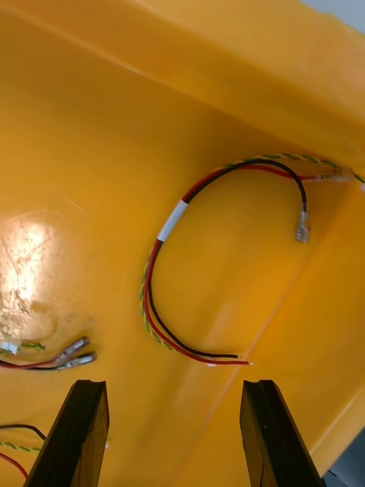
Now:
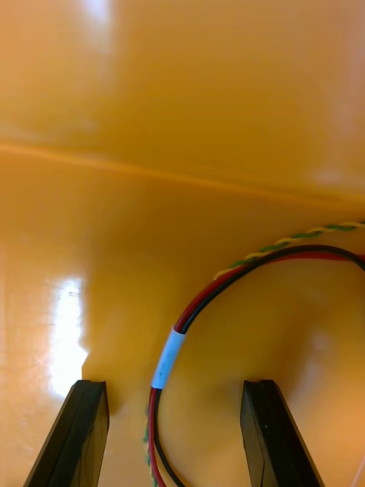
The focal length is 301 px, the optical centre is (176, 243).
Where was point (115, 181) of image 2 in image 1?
[167, 93]
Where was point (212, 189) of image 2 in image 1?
[224, 114]
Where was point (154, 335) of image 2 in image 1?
[167, 203]
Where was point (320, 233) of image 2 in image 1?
[279, 157]
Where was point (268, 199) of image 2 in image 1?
[255, 129]
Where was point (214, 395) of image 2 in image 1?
[195, 252]
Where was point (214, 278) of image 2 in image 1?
[213, 171]
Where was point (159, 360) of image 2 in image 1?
[166, 221]
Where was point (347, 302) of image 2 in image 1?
[285, 204]
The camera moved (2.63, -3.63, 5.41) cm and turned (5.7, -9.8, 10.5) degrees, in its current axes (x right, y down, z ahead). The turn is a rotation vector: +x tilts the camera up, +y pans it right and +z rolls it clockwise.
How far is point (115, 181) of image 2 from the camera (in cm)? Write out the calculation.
Match in image 1: (167, 93)
Lens distortion: small
Corrected for the turn = (167, 93) rotated by (-5.7, 9.8, -10.5) degrees = (194, 128)
Disparity in x = 194 - 115 = 79 px
Pixels from centre = 194 - 176 = 18 px
Depth = (focal length * move right - pixels from centre * move ahead) / disparity = (301 * 2.63 - 18 * 5.41) / 79 = (791.63 - 97.38) / 79 = 694.25 / 79 = 8.8 cm
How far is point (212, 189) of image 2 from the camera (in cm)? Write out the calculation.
Match in image 1: (224, 114)
Lens distortion: small
Corrected for the turn = (224, 114) rotated by (-5.7, 9.8, -10.5) degrees = (254, 133)
Disparity in y = 133 - 189 = -56 px
Pixels from centre = 133 - 243 = -110 px
Depth = (focal length * move down - pixels from centre * move ahead) / disparity = (301 * (-3.63) - (-110) * 5.41) / (-56) = (-1092.63 - (-595.1)) / (-56) = -497.53 / (-56) = 8.9 cm
